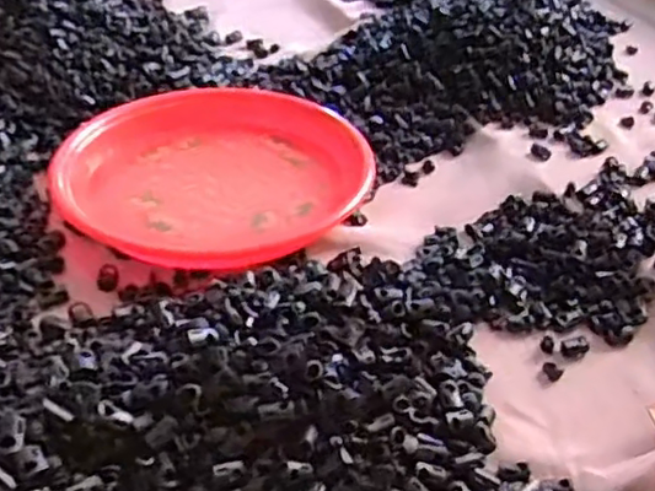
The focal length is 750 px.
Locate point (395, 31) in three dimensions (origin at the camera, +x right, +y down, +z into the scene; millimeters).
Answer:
(81, -251, 866)

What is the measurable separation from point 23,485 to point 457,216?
39.6cm

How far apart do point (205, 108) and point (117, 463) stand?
1.307 feet

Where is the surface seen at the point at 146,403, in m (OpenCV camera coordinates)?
(-0.097, 0.087, 0.430)

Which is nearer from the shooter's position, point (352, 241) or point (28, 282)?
point (28, 282)

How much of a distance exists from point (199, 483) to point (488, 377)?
0.656ft

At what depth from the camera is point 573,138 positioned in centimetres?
72.0

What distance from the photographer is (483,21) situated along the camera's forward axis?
0.801 meters

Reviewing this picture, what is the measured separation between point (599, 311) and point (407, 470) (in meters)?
0.214

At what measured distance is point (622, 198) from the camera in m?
0.633

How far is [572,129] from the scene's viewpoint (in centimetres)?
73.2

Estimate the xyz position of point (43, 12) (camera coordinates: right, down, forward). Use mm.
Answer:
(-283, -237, 800)

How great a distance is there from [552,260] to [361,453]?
0.241 metres

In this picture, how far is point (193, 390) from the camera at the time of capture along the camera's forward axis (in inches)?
16.85

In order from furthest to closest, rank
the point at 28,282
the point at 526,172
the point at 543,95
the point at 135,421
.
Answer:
the point at 543,95, the point at 526,172, the point at 28,282, the point at 135,421

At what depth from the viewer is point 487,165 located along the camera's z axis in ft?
2.330

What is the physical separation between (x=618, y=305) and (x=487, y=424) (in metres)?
0.161

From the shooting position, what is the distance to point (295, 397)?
437mm

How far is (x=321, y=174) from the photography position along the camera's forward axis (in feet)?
2.236

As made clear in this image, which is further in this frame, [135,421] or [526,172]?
[526,172]

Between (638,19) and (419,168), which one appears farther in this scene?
(638,19)

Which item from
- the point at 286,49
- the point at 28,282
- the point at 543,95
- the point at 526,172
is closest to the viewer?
the point at 28,282

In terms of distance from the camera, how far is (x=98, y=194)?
64.1 centimetres
